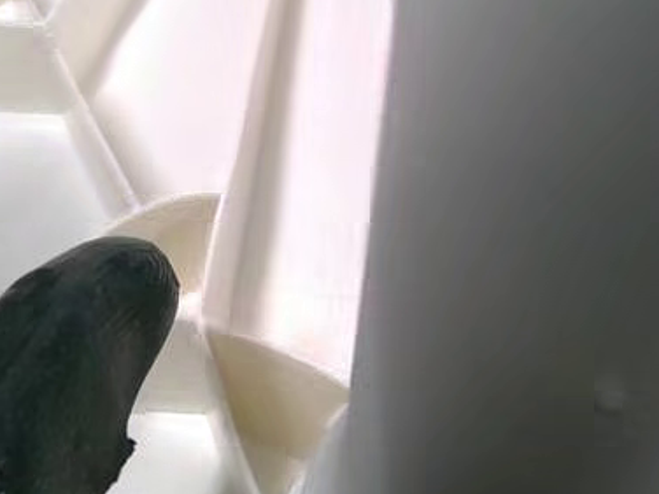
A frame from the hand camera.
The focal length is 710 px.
How much distance separates the camera from the spot at pixel (x=200, y=435)?
[A] 26 cm
[B] 6 cm
[C] 12 cm
C

depth from camera for the spot at pixel (x=41, y=151)
[A] 32 cm
[B] 17 cm
B

Tell me the distance from the camera to the spot at pixel (x=309, y=272).
[A] 15 cm
[B] 30 cm
A

Depth estimate for the spot at pixel (x=623, y=344), please.
[A] 5 cm
[B] 10 cm
A

Can you see whether the spot at pixel (x=167, y=437) or the spot at pixel (x=298, y=121) is farther from the camera?
[A] the spot at pixel (x=298, y=121)
[B] the spot at pixel (x=167, y=437)
A

distance camera the spot at pixel (x=291, y=246)
[A] 31 cm
[B] 15 cm
B

